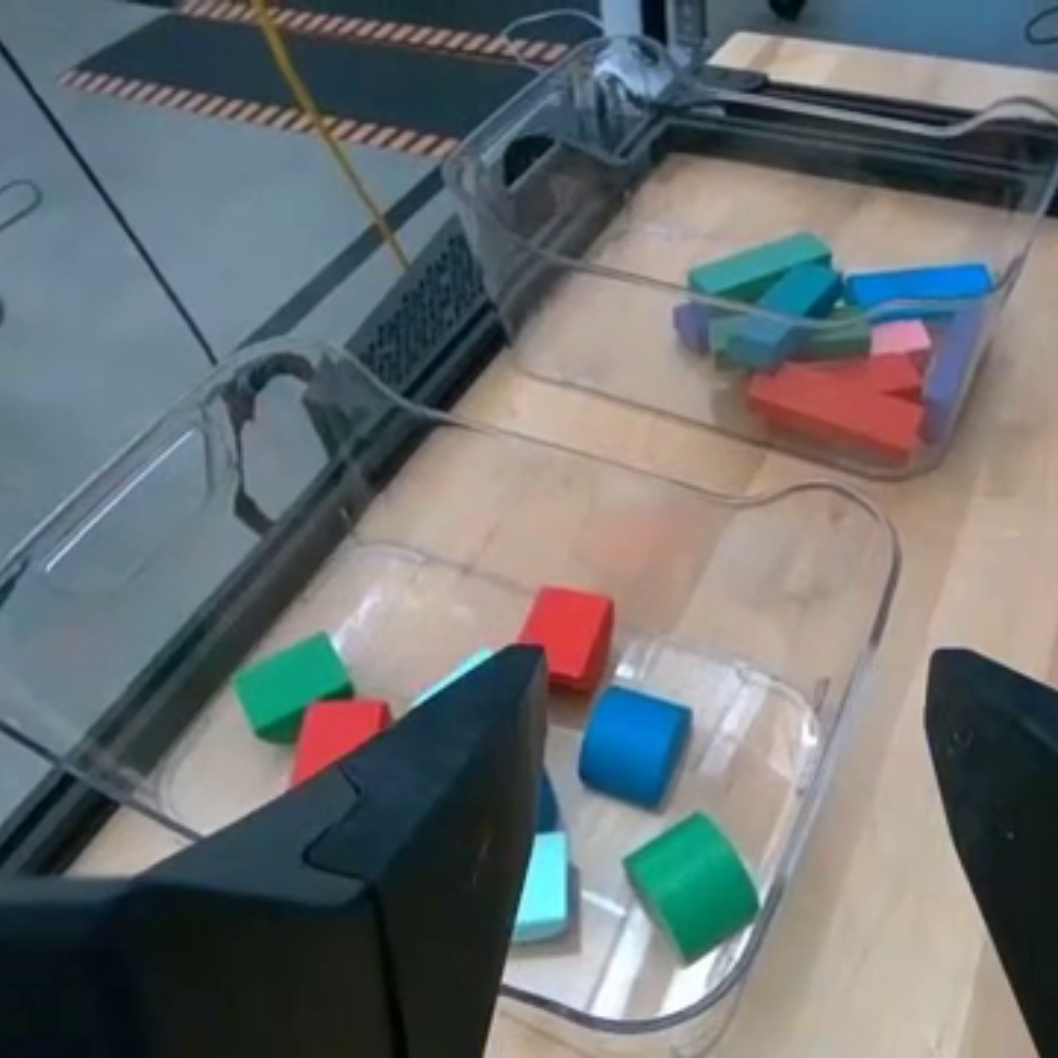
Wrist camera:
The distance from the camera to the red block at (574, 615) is 36.0cm.
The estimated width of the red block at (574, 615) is 3.3cm.
